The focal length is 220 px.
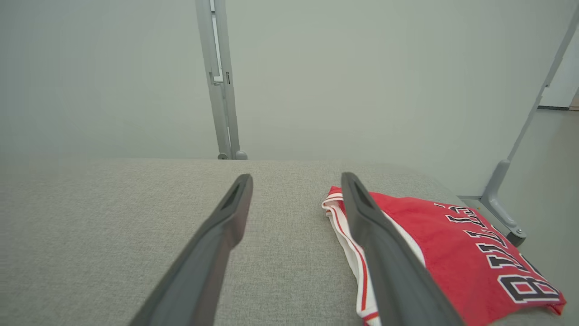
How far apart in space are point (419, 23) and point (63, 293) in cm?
81.2

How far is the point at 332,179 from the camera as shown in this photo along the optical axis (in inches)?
15.24

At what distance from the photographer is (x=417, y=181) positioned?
1.305 ft

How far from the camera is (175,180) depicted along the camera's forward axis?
0.369 meters

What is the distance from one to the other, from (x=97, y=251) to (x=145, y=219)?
59 mm

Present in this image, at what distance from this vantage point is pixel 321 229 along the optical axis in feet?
0.923

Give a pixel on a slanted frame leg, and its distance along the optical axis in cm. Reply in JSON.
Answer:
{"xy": [495, 182], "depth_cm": 82.3}

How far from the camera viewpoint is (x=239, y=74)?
618 millimetres

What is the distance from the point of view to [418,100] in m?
0.658

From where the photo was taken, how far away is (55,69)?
1.935ft

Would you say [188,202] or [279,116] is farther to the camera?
[279,116]

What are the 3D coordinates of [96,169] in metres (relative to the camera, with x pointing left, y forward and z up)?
(0.356, 0.399, -0.012)

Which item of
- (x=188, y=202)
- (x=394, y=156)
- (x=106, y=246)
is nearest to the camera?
(x=106, y=246)

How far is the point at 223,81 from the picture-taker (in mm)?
620

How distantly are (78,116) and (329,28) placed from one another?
0.781m

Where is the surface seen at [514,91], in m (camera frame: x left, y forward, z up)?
(-0.693, 0.649, 0.220)

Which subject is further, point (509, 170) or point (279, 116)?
point (509, 170)

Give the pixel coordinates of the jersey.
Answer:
[453,244]

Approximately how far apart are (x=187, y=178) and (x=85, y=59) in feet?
1.749
